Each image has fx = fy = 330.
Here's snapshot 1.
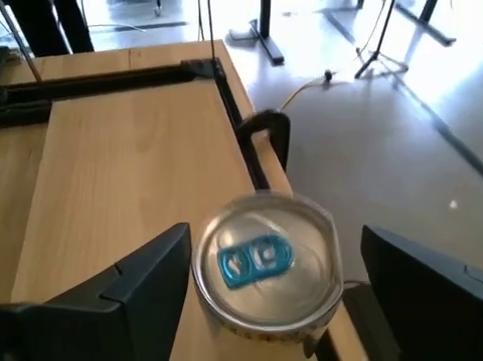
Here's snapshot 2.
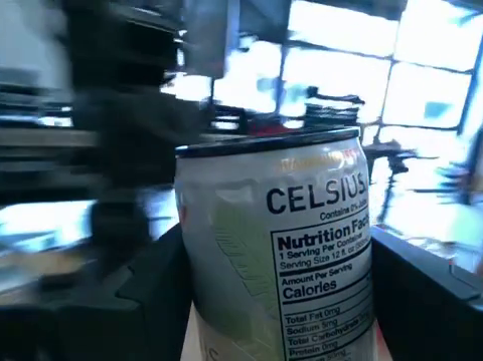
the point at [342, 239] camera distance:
7.5 centimeters.
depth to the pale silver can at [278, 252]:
7.3 centimeters.
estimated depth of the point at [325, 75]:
328.0 centimeters.
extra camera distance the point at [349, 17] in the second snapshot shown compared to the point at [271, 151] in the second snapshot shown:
311.5 centimeters.
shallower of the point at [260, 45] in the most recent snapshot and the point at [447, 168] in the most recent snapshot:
The point at [260, 45] in the most recent snapshot.
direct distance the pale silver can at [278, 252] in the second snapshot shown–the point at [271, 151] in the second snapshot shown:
2.3 centimeters.
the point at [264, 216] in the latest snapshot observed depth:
7.2 centimeters.
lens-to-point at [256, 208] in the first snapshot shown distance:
13.0 centimeters.
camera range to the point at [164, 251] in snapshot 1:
8.1 centimeters.
